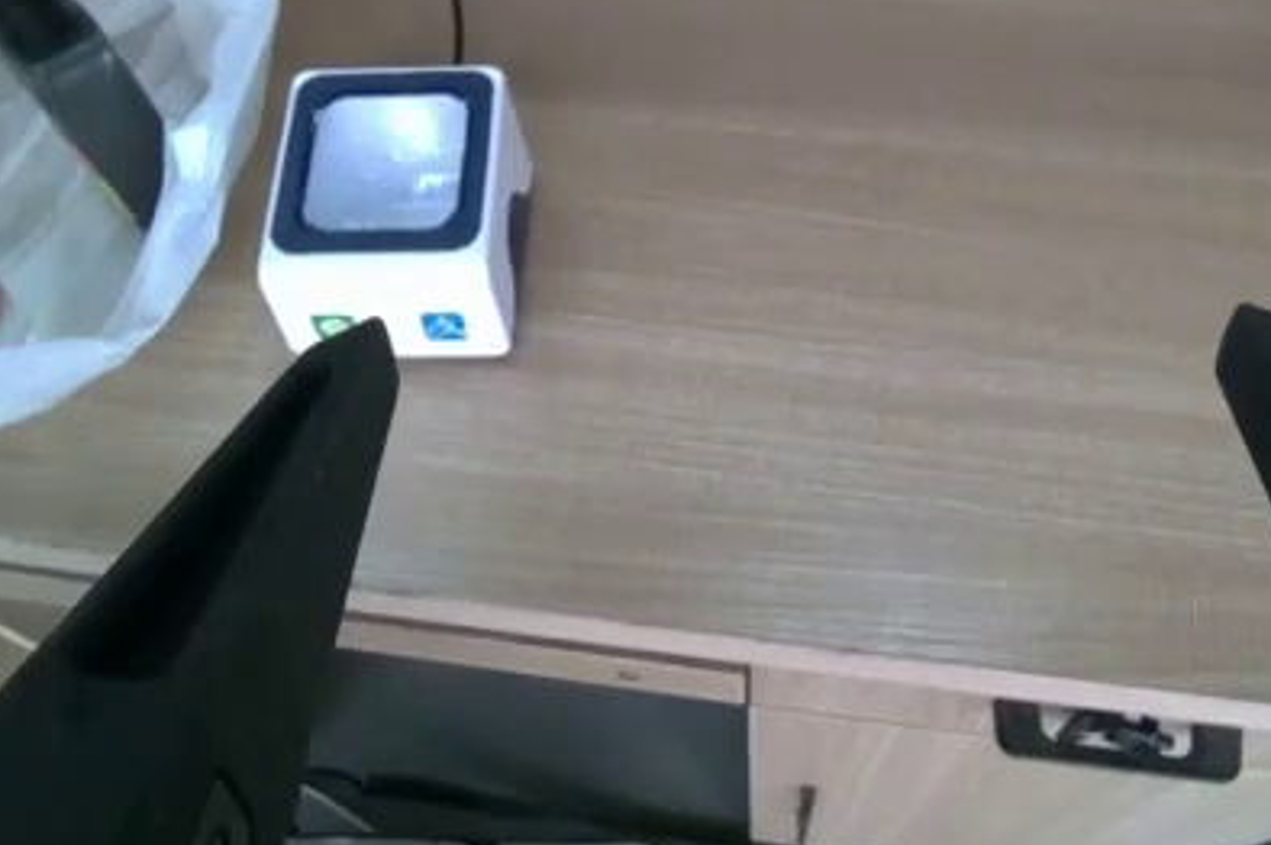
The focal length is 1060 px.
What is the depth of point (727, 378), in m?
0.459
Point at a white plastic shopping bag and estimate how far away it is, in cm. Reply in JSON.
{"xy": [14, 382], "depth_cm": 41.0}
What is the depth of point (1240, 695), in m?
0.393
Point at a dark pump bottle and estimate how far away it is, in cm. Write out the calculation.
Location: (46, 66)
Edge pixels: (25, 87), (100, 31)
Span in pixels = √((100 - 25)² + (87 - 31)²) = 94 px
Real span ≈ 3.8 cm
Distance from the camera = focal length · real span / span in pixels = 1060 · 3.8 / 94 = 42.9 cm
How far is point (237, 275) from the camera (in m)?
0.486
